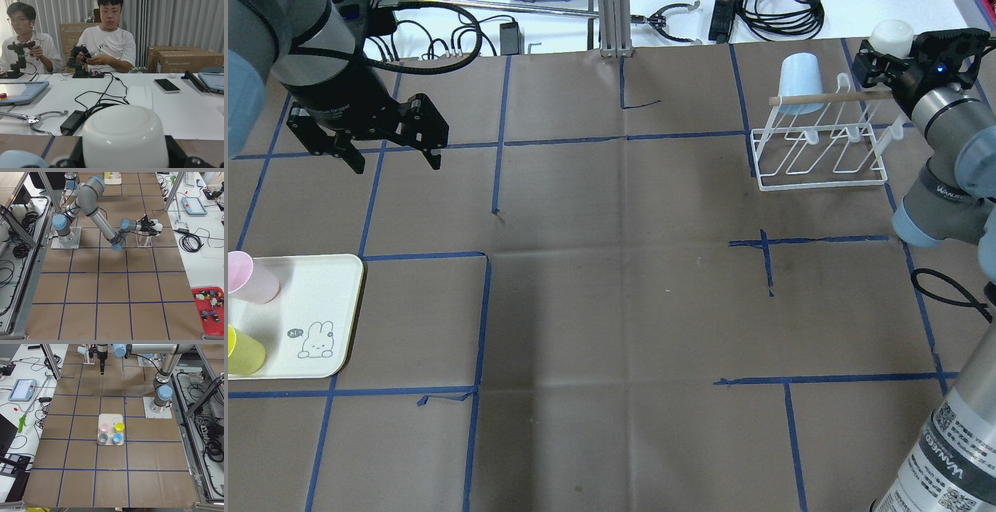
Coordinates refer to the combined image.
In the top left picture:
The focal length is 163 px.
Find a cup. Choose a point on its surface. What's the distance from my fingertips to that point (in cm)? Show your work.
Where the fingertips would meet: pixel (124, 142), depth: about 16.0 cm
Cup: pixel (124, 140), depth: about 10.7 cm
Ahead = object depth - fingertip depth = 10.7 - 16.0 = -5.3 cm
Right of the fingertips: about -0.4 cm
Down from the fingertips: about -2.0 cm
Straight-line distance = sqrt(ahead^2 + right^2 + down^2) = sqrt((-5.3)^2 + (-0.4)^2 + (-2.0)^2) = 5.7 cm
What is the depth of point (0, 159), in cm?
17.1
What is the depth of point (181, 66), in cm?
246.5
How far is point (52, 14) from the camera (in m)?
3.01
